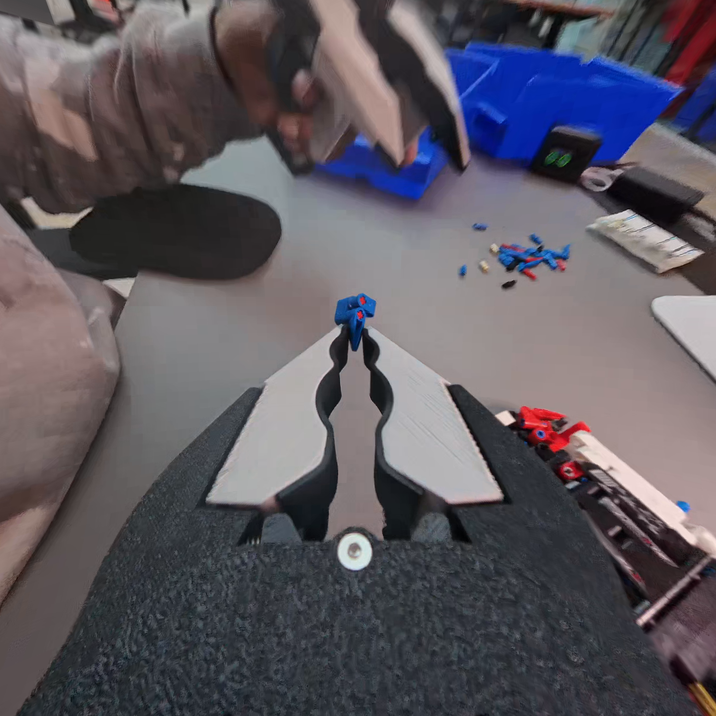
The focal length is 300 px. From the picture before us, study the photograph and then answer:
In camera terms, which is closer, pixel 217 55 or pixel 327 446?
pixel 327 446

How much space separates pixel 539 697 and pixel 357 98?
0.610 ft

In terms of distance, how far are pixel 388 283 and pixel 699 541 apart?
254 mm

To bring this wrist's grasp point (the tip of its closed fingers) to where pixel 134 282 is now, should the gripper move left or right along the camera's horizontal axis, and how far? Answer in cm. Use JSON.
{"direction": "left", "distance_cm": 19.4}

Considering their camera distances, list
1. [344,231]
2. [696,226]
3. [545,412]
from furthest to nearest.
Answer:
[696,226] > [344,231] > [545,412]

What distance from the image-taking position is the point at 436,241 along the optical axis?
342mm

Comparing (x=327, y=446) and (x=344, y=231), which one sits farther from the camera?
(x=344, y=231)

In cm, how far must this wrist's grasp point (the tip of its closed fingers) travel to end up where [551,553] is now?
11.5

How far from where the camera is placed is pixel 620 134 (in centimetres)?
51.1

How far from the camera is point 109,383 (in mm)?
185

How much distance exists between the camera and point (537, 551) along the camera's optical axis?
55mm

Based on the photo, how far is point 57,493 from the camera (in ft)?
0.501

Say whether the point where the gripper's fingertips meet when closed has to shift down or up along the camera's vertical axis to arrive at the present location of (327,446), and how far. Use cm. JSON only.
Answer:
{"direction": "down", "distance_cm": 3.7}

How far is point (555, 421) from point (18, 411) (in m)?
0.296

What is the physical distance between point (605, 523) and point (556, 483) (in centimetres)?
10.6

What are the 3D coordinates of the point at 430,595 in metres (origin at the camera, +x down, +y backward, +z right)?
(0.037, -0.047, 0.011)

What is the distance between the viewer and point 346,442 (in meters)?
0.195

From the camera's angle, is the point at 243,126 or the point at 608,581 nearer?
the point at 608,581

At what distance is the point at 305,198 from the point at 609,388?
371 millimetres

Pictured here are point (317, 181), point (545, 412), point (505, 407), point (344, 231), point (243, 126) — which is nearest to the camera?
point (545, 412)

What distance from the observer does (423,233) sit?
1.150ft

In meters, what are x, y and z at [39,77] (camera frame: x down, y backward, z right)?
(-0.208, -0.223, -0.236)

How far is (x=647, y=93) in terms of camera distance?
46.1 centimetres

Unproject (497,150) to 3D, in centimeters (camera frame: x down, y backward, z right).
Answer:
(-34.1, -49.2, 22.9)

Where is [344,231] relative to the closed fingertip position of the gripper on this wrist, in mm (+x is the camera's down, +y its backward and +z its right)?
(-129, -186, -15)

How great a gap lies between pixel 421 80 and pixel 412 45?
0.018 meters

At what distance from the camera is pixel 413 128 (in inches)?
7.04
